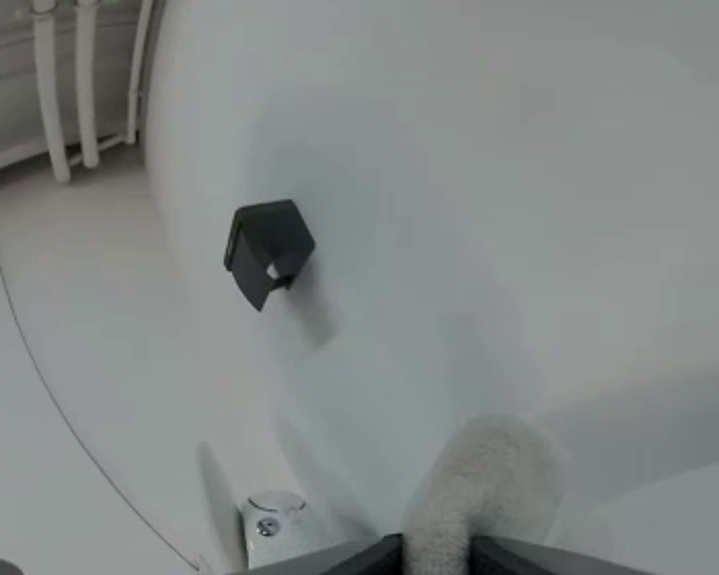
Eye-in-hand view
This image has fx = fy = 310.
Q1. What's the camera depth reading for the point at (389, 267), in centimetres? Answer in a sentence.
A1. Along the camera's viewing axis, the point at (389, 267) is 48.6 centimetres out.

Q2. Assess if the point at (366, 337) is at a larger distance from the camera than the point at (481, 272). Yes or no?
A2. yes

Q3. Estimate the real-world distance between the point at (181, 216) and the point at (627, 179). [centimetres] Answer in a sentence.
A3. The distance of the point at (181, 216) from the point at (627, 179) is about 161.4 centimetres.

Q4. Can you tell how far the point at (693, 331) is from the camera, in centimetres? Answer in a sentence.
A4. From the viewpoint of this photo, the point at (693, 331) is 18.4 centimetres away.

